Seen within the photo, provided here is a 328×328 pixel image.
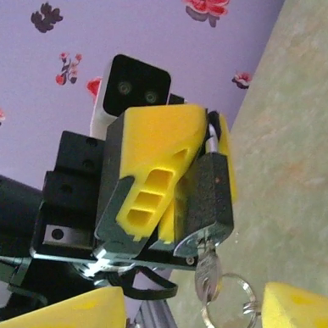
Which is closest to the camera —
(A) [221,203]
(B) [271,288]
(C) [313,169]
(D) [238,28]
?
(B) [271,288]

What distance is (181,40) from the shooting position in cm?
68.4

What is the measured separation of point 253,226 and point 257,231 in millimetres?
12

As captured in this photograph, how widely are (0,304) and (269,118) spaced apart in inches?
16.19

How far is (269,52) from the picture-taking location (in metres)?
0.598

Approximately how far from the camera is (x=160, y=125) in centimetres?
13.3

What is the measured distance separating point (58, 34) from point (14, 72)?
4.26 inches

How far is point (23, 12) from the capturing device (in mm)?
631

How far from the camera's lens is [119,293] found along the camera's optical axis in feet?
0.279

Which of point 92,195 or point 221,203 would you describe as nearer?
point 221,203

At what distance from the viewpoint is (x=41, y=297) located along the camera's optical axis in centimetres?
25.3

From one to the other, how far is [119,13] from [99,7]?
38mm

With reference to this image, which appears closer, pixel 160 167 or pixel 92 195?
pixel 160 167

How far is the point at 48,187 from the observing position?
175mm

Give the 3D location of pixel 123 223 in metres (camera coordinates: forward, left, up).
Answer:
(0.147, 0.018, -0.026)

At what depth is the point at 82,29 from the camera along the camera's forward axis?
650mm

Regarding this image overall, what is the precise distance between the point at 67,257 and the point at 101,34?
22.61 inches

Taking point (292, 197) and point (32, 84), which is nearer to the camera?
point (292, 197)

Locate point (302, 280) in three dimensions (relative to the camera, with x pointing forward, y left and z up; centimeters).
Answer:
(29.6, -12.9, -10.8)

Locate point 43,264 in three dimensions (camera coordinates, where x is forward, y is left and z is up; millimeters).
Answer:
(259, 93, -78)

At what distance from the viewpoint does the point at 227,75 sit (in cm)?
70.6

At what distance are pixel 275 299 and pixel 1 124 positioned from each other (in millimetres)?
661

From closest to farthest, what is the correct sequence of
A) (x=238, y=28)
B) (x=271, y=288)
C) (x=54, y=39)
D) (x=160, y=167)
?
(x=271, y=288)
(x=160, y=167)
(x=54, y=39)
(x=238, y=28)
